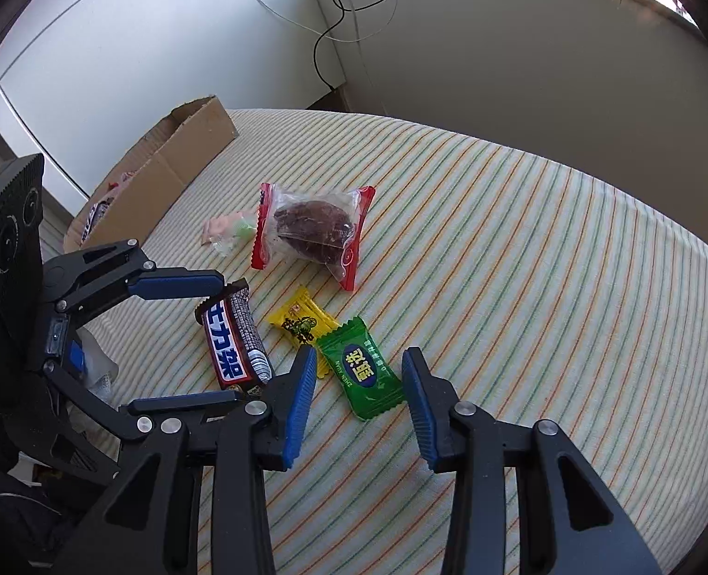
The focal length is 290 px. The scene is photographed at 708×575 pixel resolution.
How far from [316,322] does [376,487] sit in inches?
3.40

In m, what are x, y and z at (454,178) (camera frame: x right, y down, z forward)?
(0.068, -0.073, 0.173)

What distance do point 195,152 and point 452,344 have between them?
12.62 inches

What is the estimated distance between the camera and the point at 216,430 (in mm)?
73

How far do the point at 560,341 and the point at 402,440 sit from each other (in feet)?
0.29

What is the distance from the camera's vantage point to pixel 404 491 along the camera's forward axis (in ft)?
0.33

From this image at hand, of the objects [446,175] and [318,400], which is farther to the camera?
[446,175]

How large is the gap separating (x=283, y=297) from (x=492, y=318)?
11.6cm

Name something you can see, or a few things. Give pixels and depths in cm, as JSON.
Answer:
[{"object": "open cardboard box", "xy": [168, 170], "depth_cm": 24.2}, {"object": "yellow candy packet", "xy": [302, 325], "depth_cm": 14.4}, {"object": "green candy packet", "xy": [360, 374], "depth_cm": 12.8}, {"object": "striped cloth", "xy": [516, 267], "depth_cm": 13.4}]

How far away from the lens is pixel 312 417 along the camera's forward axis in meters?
0.13

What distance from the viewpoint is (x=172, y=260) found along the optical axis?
0.22 m

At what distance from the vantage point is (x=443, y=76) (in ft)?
1.33

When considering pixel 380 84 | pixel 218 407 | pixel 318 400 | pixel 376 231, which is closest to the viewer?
pixel 218 407

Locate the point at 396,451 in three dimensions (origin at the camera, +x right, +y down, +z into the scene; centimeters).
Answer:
(1.8, 7.2, 11.0)

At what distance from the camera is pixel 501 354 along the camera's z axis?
11.7cm

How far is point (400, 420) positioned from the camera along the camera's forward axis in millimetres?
117

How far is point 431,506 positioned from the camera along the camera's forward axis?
9.3 centimetres

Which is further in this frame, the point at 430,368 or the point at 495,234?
the point at 495,234
